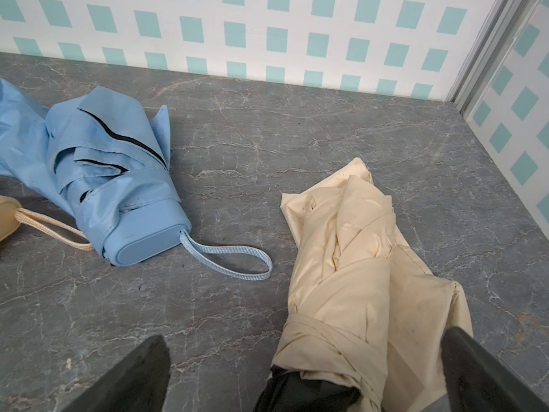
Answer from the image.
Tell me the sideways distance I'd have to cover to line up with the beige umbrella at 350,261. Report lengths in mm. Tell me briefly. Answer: Close to 29 mm right.
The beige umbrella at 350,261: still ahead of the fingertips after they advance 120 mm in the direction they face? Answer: No
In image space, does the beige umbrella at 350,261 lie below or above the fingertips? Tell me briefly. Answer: The beige umbrella at 350,261 appears above the fingertips in the frame.
